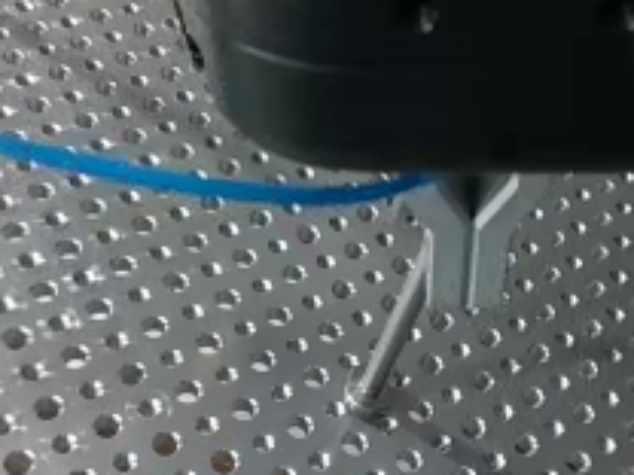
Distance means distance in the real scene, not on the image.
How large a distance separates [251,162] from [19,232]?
0.093 m

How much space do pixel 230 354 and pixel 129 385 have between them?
0.035m

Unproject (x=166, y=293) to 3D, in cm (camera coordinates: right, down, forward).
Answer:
(-5.5, 2.0, 34.3)

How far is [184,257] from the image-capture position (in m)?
0.352

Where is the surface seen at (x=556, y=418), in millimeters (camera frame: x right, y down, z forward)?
(88, 67, 338)

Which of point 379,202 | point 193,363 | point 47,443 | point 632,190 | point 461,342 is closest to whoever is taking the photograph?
point 47,443

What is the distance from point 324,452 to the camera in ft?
1.036

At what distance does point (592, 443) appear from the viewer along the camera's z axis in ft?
1.098

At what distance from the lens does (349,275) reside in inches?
14.16

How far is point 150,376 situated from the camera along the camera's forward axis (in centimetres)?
32.2

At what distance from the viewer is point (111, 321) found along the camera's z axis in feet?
1.090

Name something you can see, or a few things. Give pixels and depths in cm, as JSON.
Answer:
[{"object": "thin metal post", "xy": [391, 342], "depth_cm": 29.5}]

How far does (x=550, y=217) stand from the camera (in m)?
0.396

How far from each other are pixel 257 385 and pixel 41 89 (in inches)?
6.19

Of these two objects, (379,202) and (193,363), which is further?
(379,202)

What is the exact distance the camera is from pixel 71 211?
356mm

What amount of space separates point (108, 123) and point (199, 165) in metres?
0.041
